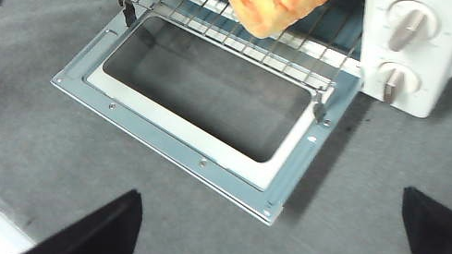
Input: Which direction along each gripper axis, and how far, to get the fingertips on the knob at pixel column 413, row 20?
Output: 0.092 m right, 0.023 m up and 0.169 m forward
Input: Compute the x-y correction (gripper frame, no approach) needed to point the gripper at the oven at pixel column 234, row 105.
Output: 0.041 m left and 0.096 m down
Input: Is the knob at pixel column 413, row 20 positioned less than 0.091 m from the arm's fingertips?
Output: no
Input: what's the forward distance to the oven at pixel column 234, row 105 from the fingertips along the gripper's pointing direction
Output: 0.319 m
